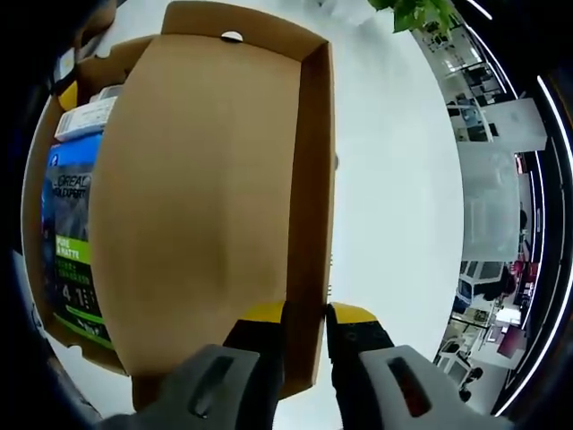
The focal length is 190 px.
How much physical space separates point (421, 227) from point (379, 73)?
343 mm

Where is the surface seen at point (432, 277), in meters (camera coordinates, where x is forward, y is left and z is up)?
(0.357, -0.322, -0.142)

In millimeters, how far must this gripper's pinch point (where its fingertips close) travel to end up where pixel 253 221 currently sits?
71

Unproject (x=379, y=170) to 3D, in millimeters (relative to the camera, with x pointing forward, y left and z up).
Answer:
(271, -124, 75)

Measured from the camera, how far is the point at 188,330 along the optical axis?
0.11 m

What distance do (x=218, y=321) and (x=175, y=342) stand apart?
0.05 metres

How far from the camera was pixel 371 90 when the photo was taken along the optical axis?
10.85 inches

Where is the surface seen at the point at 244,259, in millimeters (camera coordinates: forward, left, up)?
(138, 42, -31)

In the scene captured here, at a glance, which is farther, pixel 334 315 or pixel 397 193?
pixel 397 193

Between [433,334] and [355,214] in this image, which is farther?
[433,334]

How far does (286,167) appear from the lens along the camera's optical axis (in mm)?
153

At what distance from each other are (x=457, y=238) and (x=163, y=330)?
685mm

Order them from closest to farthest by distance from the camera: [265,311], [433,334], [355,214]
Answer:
[265,311]
[355,214]
[433,334]

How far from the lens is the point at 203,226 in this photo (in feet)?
0.40

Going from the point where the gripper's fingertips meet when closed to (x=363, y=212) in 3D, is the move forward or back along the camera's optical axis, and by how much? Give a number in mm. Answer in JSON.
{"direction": "forward", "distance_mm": 128}

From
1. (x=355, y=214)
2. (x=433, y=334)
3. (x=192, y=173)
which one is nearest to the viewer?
(x=192, y=173)

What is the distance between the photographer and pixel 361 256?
255mm

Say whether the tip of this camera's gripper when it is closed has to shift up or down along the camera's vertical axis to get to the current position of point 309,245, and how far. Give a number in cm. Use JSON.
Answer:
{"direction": "up", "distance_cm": 3.7}

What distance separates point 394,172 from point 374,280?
0.18 meters

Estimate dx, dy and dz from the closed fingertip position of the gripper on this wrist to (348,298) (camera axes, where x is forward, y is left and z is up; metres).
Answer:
(0.120, -0.059, -0.060)

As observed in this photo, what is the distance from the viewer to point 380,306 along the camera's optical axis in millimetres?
277

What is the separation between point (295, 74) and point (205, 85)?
0.311 feet

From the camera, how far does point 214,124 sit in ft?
0.40

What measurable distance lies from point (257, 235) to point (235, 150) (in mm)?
67

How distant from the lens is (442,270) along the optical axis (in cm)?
38.4

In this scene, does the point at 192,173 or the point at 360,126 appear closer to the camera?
the point at 192,173

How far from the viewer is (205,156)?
0.391 feet
